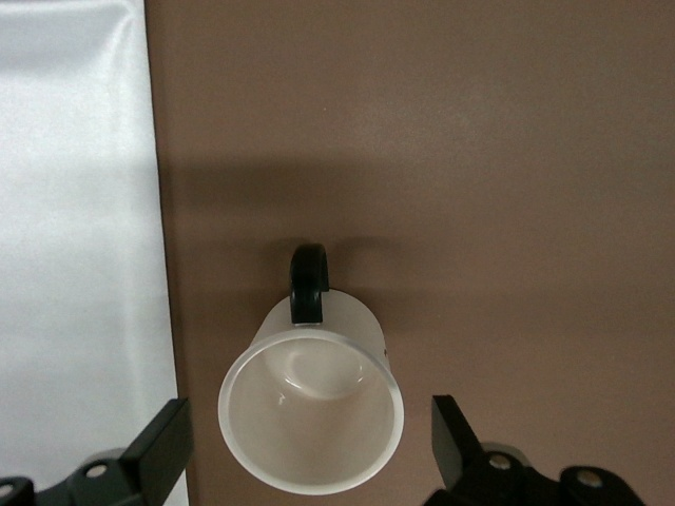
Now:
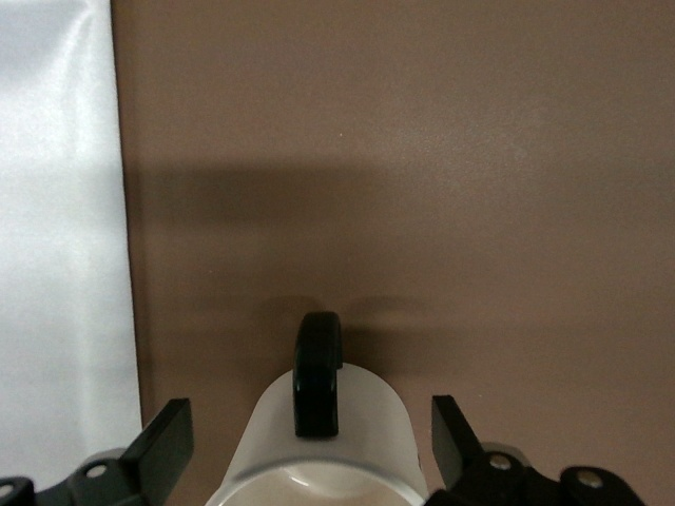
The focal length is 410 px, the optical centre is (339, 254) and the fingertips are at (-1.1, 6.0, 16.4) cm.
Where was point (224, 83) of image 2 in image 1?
[234, 75]
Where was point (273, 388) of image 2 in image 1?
[275, 310]
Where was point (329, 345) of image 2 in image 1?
[315, 263]
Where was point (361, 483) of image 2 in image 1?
[345, 385]
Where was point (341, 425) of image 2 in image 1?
[325, 319]
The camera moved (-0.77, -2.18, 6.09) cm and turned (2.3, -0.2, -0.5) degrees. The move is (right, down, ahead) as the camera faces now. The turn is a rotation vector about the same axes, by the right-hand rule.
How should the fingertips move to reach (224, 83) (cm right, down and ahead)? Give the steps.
Match in image 1: (234, 75)
Lens distortion: small
Corrected for the turn = (234, 75) rotated by (-2.3, 0.2, 0.5) degrees = (239, 94)
Parallax in x = 239 - 224 = 15 px
Pixels from centre = 239 - 339 = -100 px
Depth = (focal length * move right - pixels from centre * move ahead) / parallax = (410 * (-0.77) - (-100) * 6.09) / 15 = (-315.7 - (-609)) / 15 = 293.3 / 15 = 19.6 cm
Right of the camera = (x - centre x) * depth / focal length = (224 - 339) * 19.6 / 410 = -5.5 cm
Down from the camera = (y - centre y) * depth / focal length = (83 - 254) * 19.6 / 410 = -8.2 cm
From the fingertips = (right, down, depth) - fingertips = (-5.5, -8.2, 19.6) - (-1.1, 6.0, 16.4) = (-4.4, -14.2, 3.2) cm
Would the fingertips close on that exact spot? no
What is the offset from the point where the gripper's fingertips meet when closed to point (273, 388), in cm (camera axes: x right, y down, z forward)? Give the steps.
Match in image 1: (275, 310)
Lens distortion: small
Corrected for the turn = (275, 310) rotated by (-2.3, 0.2, 0.5) degrees = (276, 326)
Parallax in y = 326 - 388 = -62 px
Pixels from centre = 326 - 254 = 72 px
Depth = (focal length * move down - pixels from centre * move ahead) / parallax = (410 * (-2.18) - 72 * 6.09) / (-62) = (-893.8 - 438.48) / (-62) = -1332.28 / (-62) = 21.5 cm
Right of the camera = (x - centre x) * depth / focal length = (273 - 339) * 21.5 / 410 = -3.5 cm
Down from the camera = (y - centre y) * depth / focal length = (388 - 254) * 21.5 / 410 = 7.0 cm
From the fingertips = (right, down, depth) - fingertips = (-3.5, 7.0, 21.5) - (-1.1, 6.0, 16.4) = (-2.4, 1.0, 5.1) cm
Would the fingertips close on that exact spot? no
